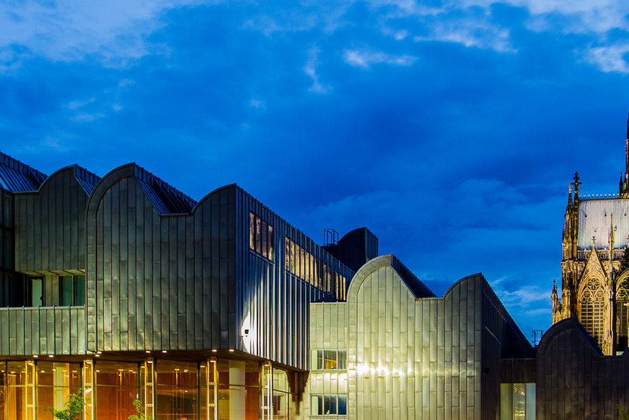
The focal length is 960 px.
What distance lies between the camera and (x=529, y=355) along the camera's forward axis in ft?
195

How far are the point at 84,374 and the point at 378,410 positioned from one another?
1342 cm

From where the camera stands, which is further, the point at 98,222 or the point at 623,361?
the point at 623,361

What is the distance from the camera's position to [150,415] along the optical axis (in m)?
40.0

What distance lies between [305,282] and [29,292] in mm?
12436

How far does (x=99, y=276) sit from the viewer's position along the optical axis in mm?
38589

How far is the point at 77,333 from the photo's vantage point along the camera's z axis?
38.6 metres

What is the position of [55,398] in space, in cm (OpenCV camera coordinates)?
(-1113, 812, 4155)

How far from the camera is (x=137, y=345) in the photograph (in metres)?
37.6

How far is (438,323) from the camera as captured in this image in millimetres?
44409

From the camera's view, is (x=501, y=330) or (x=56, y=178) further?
(x=501, y=330)

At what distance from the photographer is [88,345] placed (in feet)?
126

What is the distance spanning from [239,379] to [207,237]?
21.8ft

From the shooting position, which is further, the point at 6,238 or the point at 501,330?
the point at 501,330

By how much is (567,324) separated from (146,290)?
69.8 ft

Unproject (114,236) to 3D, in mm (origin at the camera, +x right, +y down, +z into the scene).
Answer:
(-7942, 1092, 38747)

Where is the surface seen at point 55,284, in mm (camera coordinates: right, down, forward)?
(-11243, 3273, 42357)

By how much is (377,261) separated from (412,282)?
376 centimetres

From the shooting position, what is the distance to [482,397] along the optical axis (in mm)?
43752

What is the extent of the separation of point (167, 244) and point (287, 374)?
32.5 feet

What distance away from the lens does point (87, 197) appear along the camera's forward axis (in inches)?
1611
